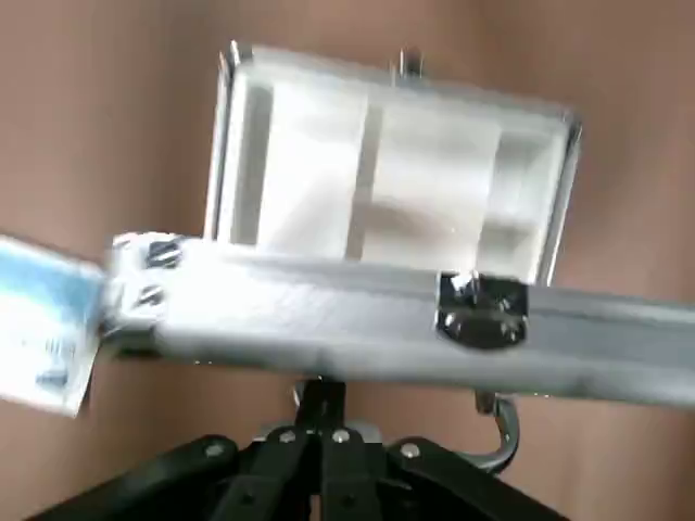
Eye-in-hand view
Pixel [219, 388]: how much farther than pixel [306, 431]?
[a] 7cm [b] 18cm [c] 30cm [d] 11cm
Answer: c
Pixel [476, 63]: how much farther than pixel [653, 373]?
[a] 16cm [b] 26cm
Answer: b
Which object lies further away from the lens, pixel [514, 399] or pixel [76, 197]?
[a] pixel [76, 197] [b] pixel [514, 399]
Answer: b
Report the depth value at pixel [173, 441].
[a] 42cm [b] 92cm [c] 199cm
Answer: a
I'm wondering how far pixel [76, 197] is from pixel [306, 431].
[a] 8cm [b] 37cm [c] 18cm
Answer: b
